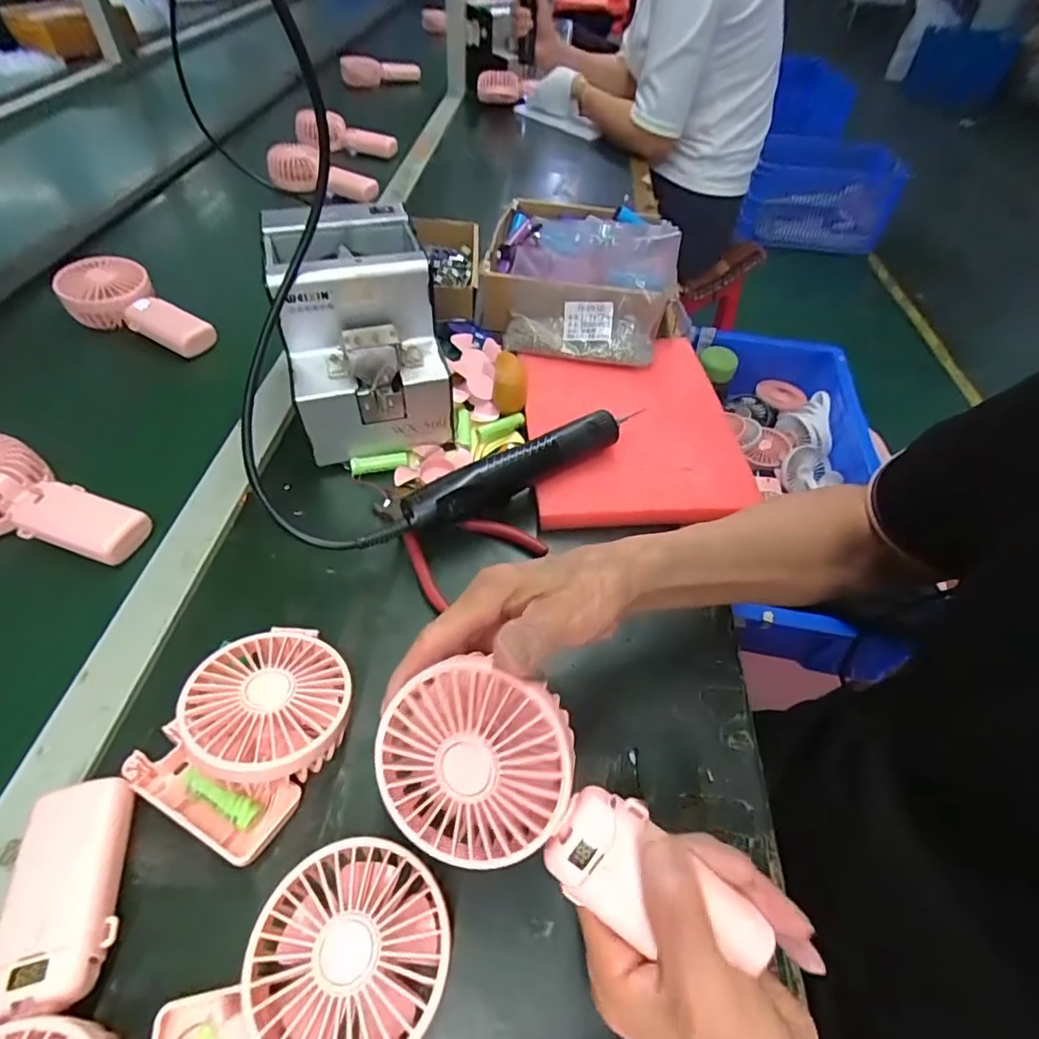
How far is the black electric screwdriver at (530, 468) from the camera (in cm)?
45.0
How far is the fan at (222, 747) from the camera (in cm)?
31.1
